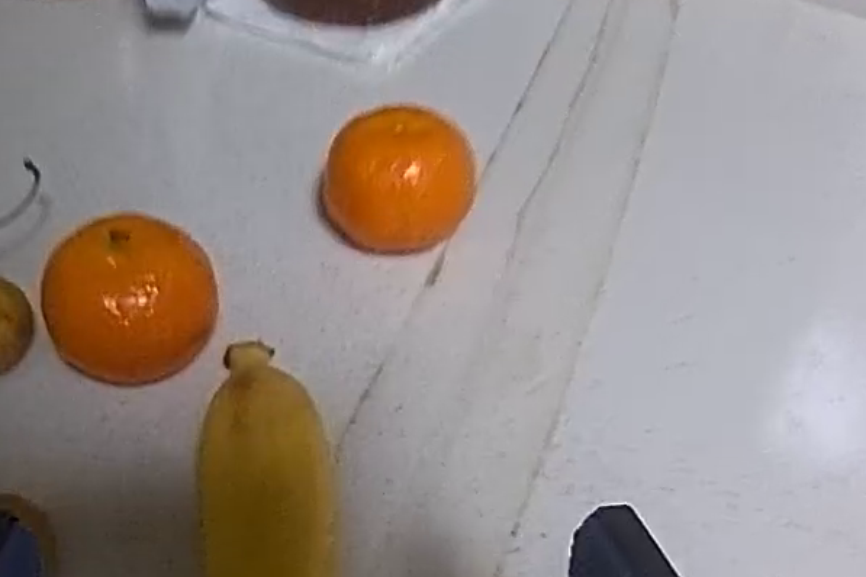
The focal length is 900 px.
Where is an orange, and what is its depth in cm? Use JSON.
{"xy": [125, 286], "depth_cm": 22.7}
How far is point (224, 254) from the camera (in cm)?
28.2
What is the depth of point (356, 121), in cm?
26.9
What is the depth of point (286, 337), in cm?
25.6
